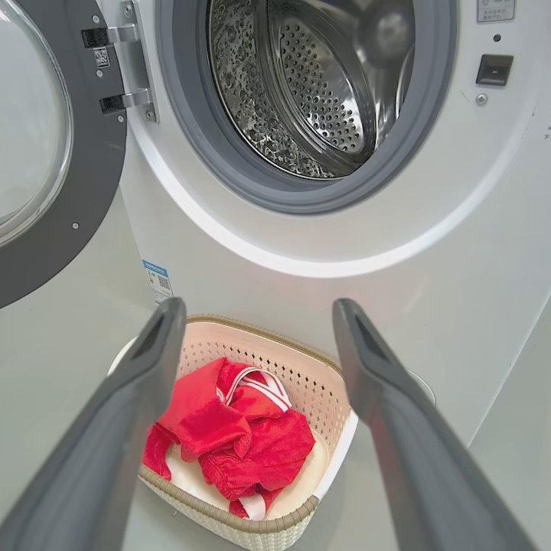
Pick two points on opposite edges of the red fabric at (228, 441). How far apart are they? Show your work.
Real size ~ 15.3 cm
Edge pixels: (207, 482), (265, 376)
Apparent size = sqrt((265 - 207)**2 + (482 - 376)**2) = 121 px
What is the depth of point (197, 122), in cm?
46.4
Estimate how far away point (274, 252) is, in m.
0.49
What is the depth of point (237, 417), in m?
0.45
